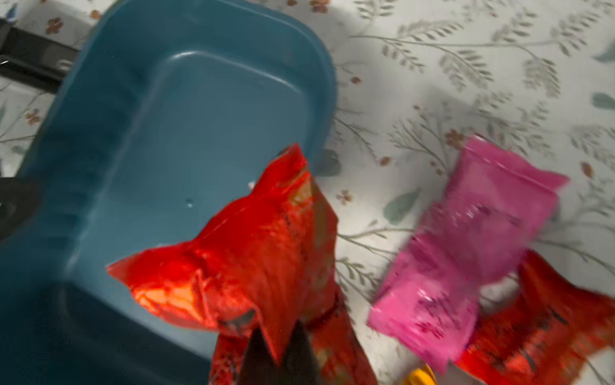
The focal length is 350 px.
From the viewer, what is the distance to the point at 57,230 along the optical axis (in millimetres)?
238

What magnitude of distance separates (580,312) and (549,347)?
0.02 m

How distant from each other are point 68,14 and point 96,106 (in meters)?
0.13

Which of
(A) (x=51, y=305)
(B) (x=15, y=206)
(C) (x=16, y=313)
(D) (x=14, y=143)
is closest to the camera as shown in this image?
(B) (x=15, y=206)

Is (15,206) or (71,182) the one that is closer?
(15,206)

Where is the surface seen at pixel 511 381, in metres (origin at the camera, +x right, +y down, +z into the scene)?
(0.105, 0.089, 0.205)

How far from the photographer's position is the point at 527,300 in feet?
0.71

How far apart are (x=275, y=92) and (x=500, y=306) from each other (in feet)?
0.65

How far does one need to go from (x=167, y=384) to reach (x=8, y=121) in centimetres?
23.5

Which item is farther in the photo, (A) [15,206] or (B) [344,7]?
(B) [344,7]

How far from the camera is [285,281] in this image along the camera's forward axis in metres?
0.08

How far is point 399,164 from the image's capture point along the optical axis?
0.26 meters

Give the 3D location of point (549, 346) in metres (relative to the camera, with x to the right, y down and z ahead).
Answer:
(0.122, 0.071, 0.199)

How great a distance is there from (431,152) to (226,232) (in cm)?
20.5

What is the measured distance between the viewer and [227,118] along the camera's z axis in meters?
0.26

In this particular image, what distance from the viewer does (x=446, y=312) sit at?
208mm

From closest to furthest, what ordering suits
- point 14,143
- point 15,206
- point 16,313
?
1. point 15,206
2. point 16,313
3. point 14,143

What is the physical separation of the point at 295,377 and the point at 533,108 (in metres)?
0.26

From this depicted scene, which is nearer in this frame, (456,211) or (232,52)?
(456,211)

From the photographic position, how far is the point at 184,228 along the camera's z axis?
0.840 ft

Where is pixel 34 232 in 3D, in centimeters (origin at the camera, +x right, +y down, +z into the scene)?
(-17.8, 2.3, 22.2)

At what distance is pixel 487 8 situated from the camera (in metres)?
0.27

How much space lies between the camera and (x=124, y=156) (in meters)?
0.26
